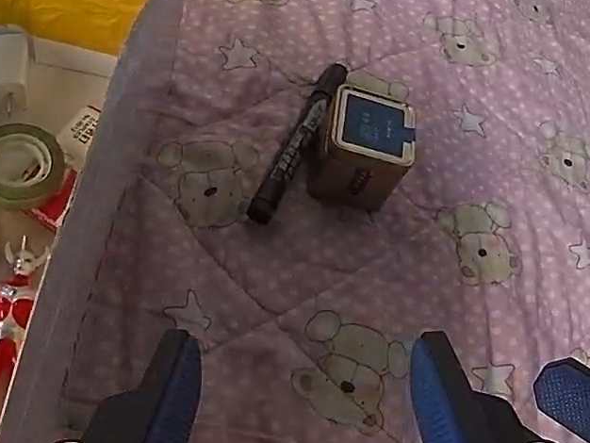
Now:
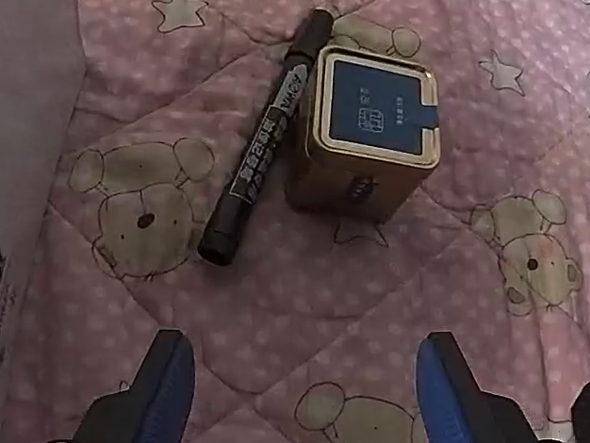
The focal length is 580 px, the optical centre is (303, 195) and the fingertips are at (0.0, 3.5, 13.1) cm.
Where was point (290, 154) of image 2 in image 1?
[312, 157]
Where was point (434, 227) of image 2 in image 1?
[410, 219]
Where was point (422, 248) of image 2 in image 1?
[401, 231]
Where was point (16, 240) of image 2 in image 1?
[118, 197]
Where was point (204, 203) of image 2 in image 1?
[250, 185]
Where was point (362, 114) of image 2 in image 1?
[363, 128]
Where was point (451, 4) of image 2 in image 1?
[435, 68]
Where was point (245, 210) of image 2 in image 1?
[280, 191]
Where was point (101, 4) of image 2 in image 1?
[180, 44]
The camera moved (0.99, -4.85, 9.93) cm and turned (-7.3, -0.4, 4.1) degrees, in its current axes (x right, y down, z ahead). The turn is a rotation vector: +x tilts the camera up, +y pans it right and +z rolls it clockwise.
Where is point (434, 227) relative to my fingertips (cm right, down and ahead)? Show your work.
Same point in image 1: (410, 219)
Lens distortion: small
Corrected for the turn = (410, 219) rotated by (7.3, 0.4, -4.1) degrees = (413, 137)
Parallax in y = 137 − 227 = -90 px
Pixels from centre = 137 − 195 = -58 px
Depth = (focal length × move down − pixels from centre × move ahead) ÷ parallax = (580 × (-4.85) − (-58) × 9.93) ÷ (-90) = (-2813 − (-575.94)) ÷ (-90) = -2237.06 ÷ (-90) = 24.9 cm
Right of the camera = (x − centre x) × depth ÷ focal length = (434 − 303) × 24.9 ÷ 580 = 5.6 cm
Down from the camera = (y − centre y) × depth ÷ focal length = (227 − 195) × 24.9 ÷ 580 = 1.4 cm
Offset = (right, down, depth) − fingertips = (5.6, 1.4, 24.9) − (0.0, 3.5, 13.1) = (5.6, -2.1, 11.8) cm
Would the fingertips close on that exact spot? no
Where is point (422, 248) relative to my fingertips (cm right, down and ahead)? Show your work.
Same point in image 1: (401, 231)
Lens distortion: small
Corrected for the turn = (401, 231) rotated by (7.3, 0.4, -4.1) degrees = (405, 150)
Parallax in y = 150 − 248 = -98 px
Pixels from centre = 150 − 195 = -45 px
Depth = (focal length × move down − pixels from centre × move ahead) ÷ parallax = (580 × (-4.85) − (-45) × 9.93) ÷ (-98) = (-2813 − (-446.85)) ÷ (-98) = -2366.15 ÷ (-98) = 24.1 cm
Right of the camera = (x − centre x) × depth ÷ focal length = (422 − 303) × 24.1 ÷ 580 = 4.9 cm
Down from the camera = (y − centre y) × depth ÷ focal length = (248 − 195) × 24.1 ÷ 580 = 2.2 cm
Offset = (right, down, depth) − fingertips = (4.9, 2.2, 24.1) − (0.0, 3.5, 13.1) = (4.9, -1.3, 11.0) cm
Would the fingertips close on that exact spot? no
